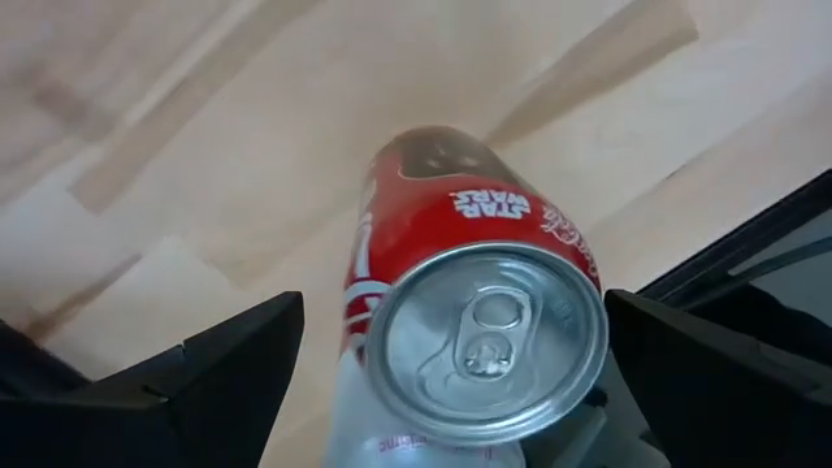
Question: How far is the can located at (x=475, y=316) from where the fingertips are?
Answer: 0.019 metres

